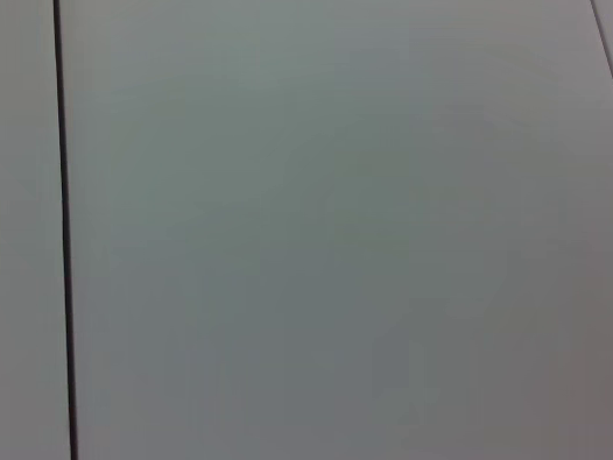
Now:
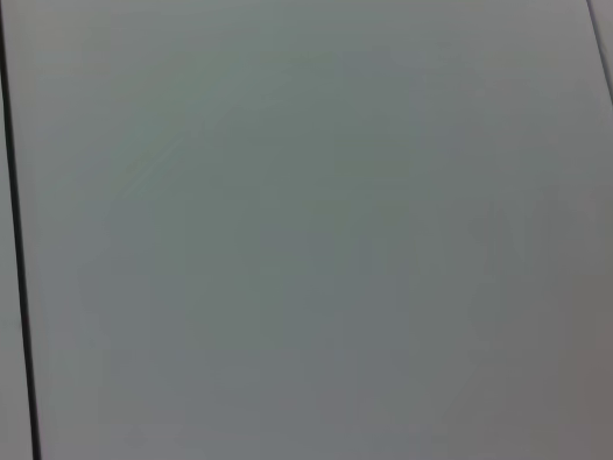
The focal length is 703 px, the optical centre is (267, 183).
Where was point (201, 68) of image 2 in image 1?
[246, 170]
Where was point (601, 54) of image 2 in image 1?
out of view
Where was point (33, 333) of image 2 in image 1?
[78, 431]
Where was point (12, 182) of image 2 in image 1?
[65, 280]
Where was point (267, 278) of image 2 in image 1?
[307, 379]
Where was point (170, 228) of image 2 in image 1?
[213, 327]
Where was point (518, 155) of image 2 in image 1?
[556, 258]
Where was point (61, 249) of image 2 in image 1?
[108, 347]
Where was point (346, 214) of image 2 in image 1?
[385, 315]
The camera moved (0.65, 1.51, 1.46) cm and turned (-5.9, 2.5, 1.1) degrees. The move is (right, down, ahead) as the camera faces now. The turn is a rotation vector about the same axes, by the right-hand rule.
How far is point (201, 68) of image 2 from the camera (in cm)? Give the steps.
In image 1: (246, 170)
Lens distortion: small
Without the rotation = (246, 170) rotated by (5.9, -2.5, -1.1) degrees = (214, 98)
Parallax in y = 98 − 68 = 30 px
Pixels from centre = 98 − 183 = -85 px
Depth = (focal length × move down − pixels from centre × move ahead) ÷ parallax = (703 × 1.51 − (-85) × 1.46) ÷ 30 = (1061.53 − (-124.1)) ÷ 30 = 1185.63 ÷ 30 = 39.5 cm
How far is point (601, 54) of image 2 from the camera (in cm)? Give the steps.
In image 1: out of view, so can't triangulate
Depth by eye ≈ 49.9 cm
